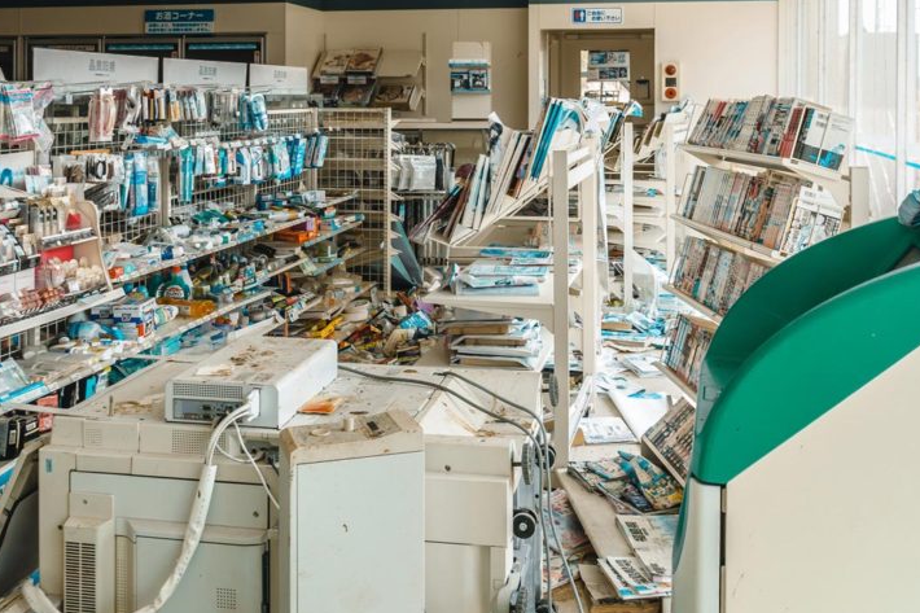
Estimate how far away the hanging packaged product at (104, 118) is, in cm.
490.6
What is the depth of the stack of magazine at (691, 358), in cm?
477.3
